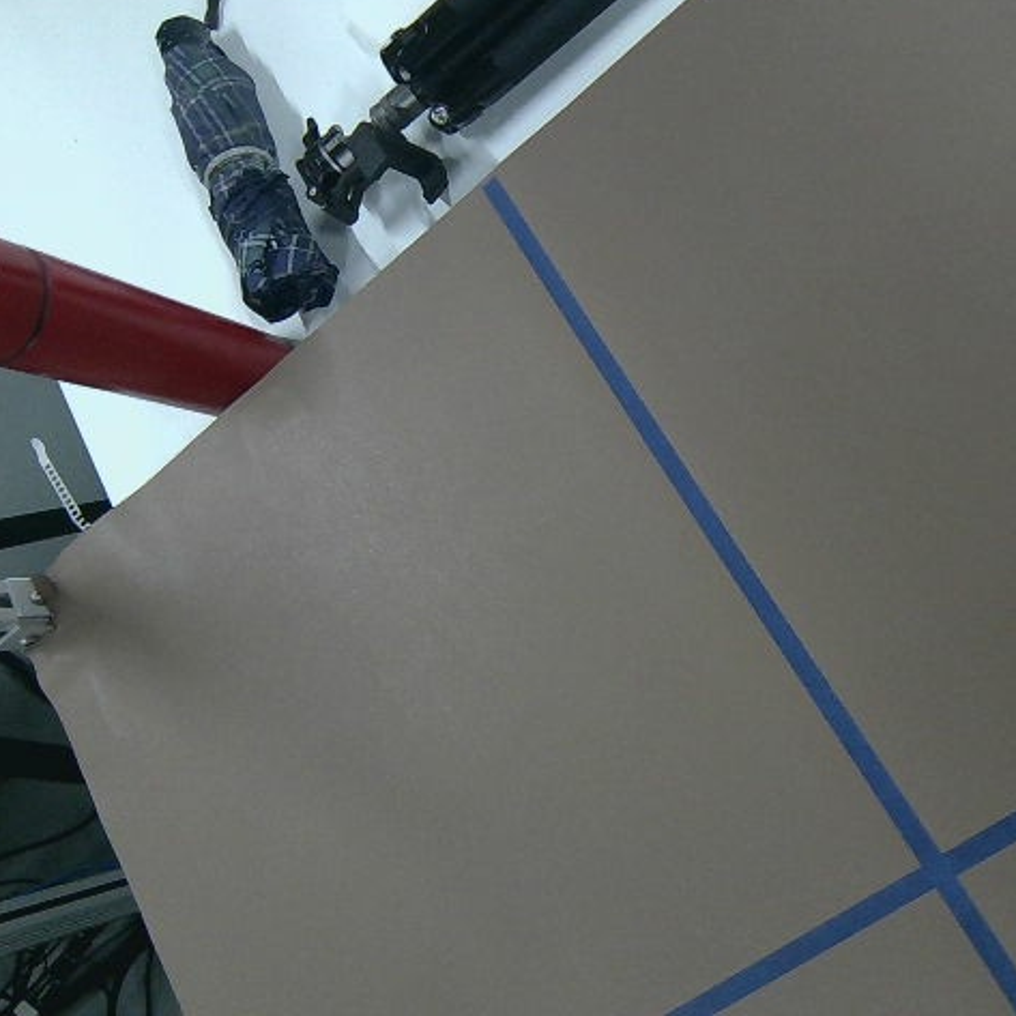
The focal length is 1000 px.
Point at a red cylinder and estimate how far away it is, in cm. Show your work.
Location: (108, 340)
Endpoints: (89, 388), (125, 285)
Span in the image = √((125 - 89)² + (388 - 285)²) = 109 px
Actual span ≈ 6.2 cm
Depth = focal length · actual span / span in the image = 1000 · 6.2 / 109 = 56.9 cm
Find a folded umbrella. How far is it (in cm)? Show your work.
Location: (239, 166)
Endpoints: (200, 181), (276, 151)
Span in the image = √((276 - 200)² + (181 - 151)²) = 82 px
Actual span ≈ 5.4 cm
Depth = focal length · actual span / span in the image = 1000 · 5.4 / 82 = 65.9 cm
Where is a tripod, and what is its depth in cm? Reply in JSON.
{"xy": [497, 37], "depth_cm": 61.3}
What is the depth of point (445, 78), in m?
0.618
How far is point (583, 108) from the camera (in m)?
0.514
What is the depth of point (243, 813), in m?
0.554
